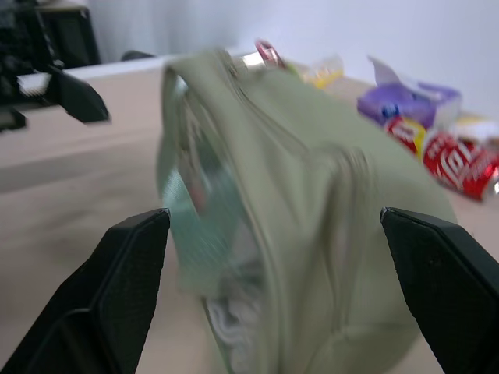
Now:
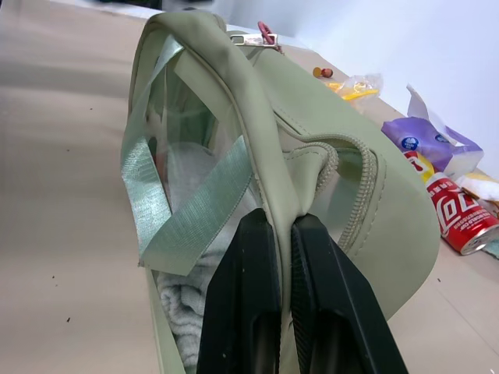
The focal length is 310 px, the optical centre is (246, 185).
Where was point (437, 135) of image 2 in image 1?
[414, 95]
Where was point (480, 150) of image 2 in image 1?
[458, 94]
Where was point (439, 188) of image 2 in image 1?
[437, 144]
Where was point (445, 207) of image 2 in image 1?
[450, 161]
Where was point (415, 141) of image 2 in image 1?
[395, 105]
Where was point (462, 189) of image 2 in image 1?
[459, 138]
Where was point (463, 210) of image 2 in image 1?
[468, 159]
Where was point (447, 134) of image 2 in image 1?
[422, 90]
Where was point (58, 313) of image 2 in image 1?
out of view
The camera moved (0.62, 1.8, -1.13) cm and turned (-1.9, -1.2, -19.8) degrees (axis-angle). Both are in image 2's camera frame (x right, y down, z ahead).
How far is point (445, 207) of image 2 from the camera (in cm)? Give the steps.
In image 1: (450, 161)
Lens distortion: small
With the camera's turn undone = (450, 161) rotated by (1.9, 1.2, 19.8) degrees = (457, 223)
Shift in y = 223 - 207 = 16 px
Pixels from centre = 223 - 185 = 38 px
Depth = (focal length * move down - pixels from centre * move ahead) / shift = (310 * 1.8 - 38 * (-1.13)) / 16 = (558 - (-42.94)) / 16 = 600.94 / 16 = 37.6 cm
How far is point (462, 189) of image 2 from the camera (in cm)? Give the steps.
In image 1: (459, 138)
Lens distortion: small
With the camera's turn undone = (459, 138) rotated by (1.9, 1.2, 19.8) degrees = (474, 204)
Shift in y = 204 - 189 = 15 px
Pixels from centre = 204 - 185 = 19 px
Depth = (focal length * move down - pixels from centre * move ahead) / shift = (310 * 1.8 - 19 * (-1.13)) / 15 = (558 - (-21.47)) / 15 = 579.47 / 15 = 38.6 cm
